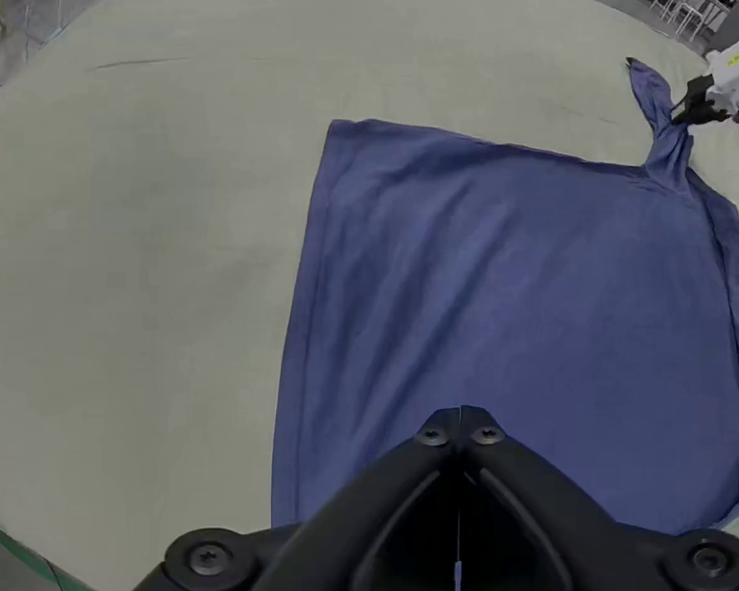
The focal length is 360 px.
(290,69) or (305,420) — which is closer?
(305,420)

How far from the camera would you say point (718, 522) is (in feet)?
0.58

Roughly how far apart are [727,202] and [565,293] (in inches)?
15.48

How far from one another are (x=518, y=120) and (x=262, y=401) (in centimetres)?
40.1

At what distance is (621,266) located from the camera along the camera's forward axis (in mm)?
287

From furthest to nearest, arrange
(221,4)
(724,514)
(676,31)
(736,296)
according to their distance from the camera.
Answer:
(676,31), (221,4), (736,296), (724,514)

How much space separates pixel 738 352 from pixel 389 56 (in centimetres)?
57.2

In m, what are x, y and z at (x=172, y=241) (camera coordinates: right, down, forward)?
(-0.167, -0.039, 0.279)

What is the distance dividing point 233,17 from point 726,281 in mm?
817

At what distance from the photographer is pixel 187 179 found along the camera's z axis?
1.006ft

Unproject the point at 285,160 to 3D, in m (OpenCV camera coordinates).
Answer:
(-0.084, -0.124, 0.322)

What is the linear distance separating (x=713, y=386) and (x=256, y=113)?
1.794 feet

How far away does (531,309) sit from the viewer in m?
0.26

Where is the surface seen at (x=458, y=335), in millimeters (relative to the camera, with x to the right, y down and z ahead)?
(63, 30, 254)

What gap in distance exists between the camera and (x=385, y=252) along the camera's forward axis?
28.2cm

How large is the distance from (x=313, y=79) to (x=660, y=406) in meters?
0.49

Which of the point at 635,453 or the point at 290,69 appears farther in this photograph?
the point at 290,69

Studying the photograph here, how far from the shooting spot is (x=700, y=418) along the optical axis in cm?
21.7

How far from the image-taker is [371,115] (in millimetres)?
356

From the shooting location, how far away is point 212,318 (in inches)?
10.03

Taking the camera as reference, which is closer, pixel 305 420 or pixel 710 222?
pixel 305 420

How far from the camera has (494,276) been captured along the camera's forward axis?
277 mm

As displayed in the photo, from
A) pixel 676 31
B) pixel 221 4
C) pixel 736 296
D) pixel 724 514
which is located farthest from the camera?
pixel 676 31
